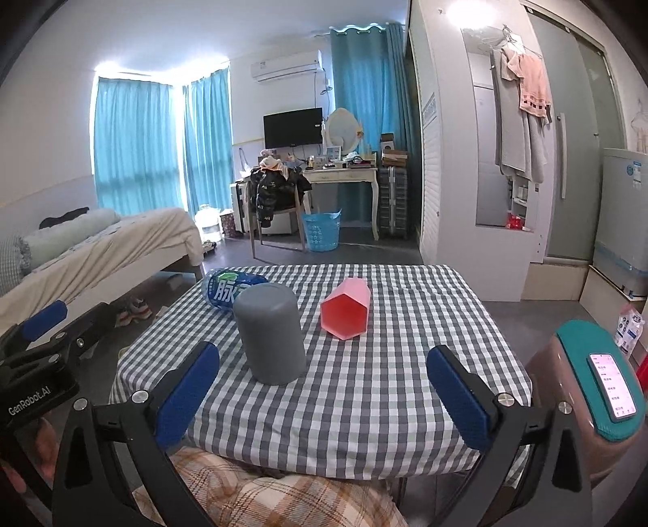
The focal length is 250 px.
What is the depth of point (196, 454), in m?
0.18
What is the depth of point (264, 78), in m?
2.31
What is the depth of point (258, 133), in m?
2.73
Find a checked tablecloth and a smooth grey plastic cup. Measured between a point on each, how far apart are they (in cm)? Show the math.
Checked tablecloth: pixel (365, 385), depth ≈ 25.6 cm
Smooth grey plastic cup: pixel (272, 333), depth ≈ 23.9 cm
Difference in the image plane ≈ 11.7 cm
Depth difference = 25.6 − 23.9 = 1.7 cm
Distance = √(difference in the image plane² + depth difference²) = √(11.7² + 1.7²) = 11.8 cm
